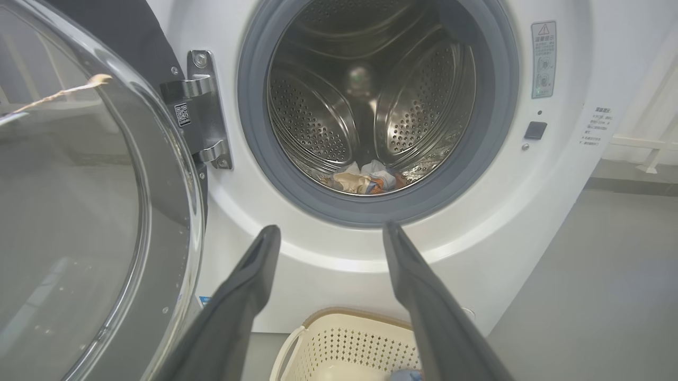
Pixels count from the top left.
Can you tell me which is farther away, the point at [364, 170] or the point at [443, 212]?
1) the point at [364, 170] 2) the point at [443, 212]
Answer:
1
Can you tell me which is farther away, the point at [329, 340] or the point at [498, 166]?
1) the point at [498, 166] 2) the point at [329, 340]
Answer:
2
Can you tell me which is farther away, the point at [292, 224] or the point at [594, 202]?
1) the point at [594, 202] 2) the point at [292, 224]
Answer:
1
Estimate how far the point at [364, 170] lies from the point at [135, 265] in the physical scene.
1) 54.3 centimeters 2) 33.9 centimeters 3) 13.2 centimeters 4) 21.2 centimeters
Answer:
2
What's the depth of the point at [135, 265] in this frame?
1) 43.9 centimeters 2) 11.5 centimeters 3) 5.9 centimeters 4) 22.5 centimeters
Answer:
4
